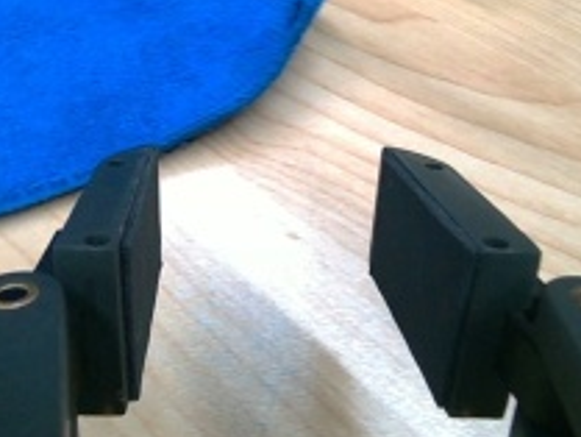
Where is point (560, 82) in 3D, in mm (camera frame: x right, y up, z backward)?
(75, 39, -178)

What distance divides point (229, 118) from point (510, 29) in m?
0.094

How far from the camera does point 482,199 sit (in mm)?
90

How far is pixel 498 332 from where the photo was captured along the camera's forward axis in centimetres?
8.1

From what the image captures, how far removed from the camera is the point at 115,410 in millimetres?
79

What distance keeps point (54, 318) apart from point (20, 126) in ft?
0.321

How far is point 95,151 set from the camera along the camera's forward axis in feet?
0.473

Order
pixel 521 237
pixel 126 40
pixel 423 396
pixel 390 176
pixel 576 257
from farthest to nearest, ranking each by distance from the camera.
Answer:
pixel 126 40 > pixel 576 257 > pixel 423 396 > pixel 390 176 > pixel 521 237

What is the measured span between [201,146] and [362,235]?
4.5cm

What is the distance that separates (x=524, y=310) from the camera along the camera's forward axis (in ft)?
0.262

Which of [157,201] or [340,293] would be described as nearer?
[157,201]

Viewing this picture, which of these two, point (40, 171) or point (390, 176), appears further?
point (40, 171)

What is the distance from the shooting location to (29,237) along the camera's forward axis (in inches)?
5.10

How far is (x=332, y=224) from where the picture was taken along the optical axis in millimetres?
142

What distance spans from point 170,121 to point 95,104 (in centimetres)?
2.1

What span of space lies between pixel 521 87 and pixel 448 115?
2.5cm

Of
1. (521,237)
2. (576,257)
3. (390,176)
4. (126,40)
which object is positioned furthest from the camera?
(126,40)

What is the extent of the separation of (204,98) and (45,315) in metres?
0.102

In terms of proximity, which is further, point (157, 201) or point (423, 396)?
point (423, 396)

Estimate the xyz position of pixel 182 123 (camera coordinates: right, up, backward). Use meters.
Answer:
(-0.028, 0.024, -0.153)

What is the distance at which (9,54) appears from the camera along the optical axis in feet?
0.519

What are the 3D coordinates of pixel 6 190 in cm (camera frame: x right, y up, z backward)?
(-6.7, 0.6, -13.5)

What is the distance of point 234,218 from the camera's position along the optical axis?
0.140m
